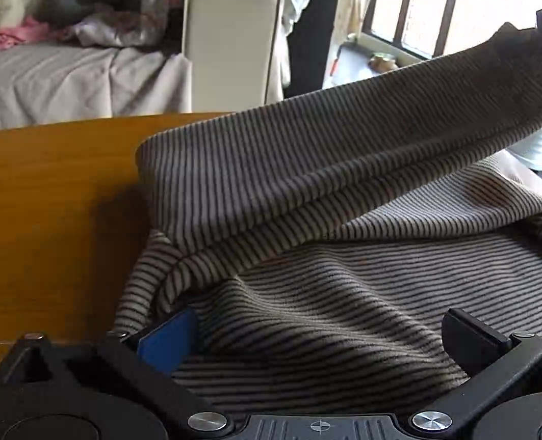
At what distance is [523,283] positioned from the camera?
0.558 feet

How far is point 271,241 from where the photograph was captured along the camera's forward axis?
16.4cm

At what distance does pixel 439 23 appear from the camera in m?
2.580

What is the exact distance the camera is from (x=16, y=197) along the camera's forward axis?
0.751ft

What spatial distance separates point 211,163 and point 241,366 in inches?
4.03

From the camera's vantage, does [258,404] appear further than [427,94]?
No

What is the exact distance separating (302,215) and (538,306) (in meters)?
0.130

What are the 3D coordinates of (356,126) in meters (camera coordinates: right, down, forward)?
(0.044, -0.050, 0.192)

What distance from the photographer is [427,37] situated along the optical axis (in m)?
2.809

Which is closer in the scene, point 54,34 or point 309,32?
point 54,34

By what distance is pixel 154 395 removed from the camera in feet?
0.233

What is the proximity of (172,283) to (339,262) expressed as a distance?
0.077 metres

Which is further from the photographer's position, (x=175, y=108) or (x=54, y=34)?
(x=54, y=34)

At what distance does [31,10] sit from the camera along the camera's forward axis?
1.021 metres

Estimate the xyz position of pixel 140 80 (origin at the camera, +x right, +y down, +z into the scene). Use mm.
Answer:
(-322, -333, 845)

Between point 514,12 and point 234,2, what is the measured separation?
2152 mm

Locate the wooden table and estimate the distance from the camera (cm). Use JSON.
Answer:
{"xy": [27, 208], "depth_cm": 22.1}

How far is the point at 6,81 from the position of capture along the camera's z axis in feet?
2.482

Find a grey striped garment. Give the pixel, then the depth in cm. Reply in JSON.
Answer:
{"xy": [368, 269], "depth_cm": 17.5}
